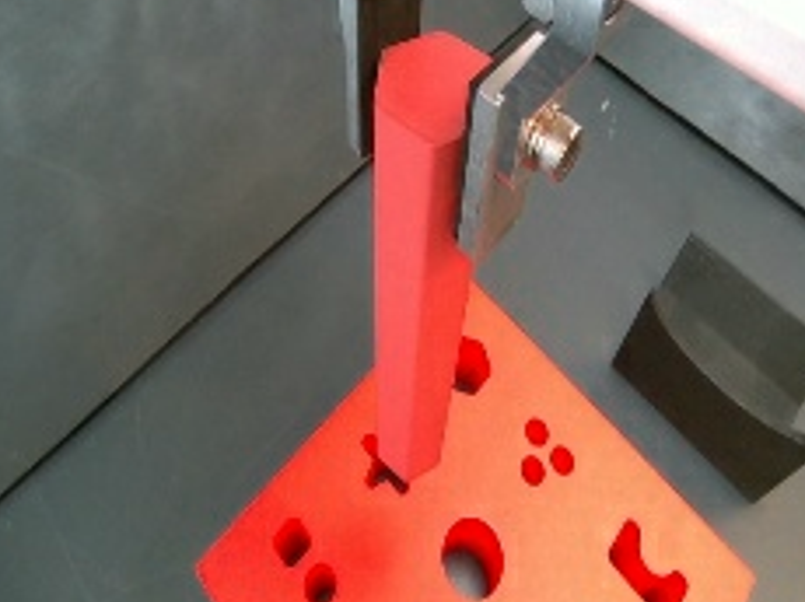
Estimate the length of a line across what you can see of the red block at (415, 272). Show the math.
True size: about 15.7 cm
Edge pixels: (399, 473), (435, 37)
Apparent size = sqrt((435 - 399)^2 + (473 - 37)^2) = 437 px
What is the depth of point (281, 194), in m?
0.465
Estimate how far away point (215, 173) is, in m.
0.434
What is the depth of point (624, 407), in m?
0.415
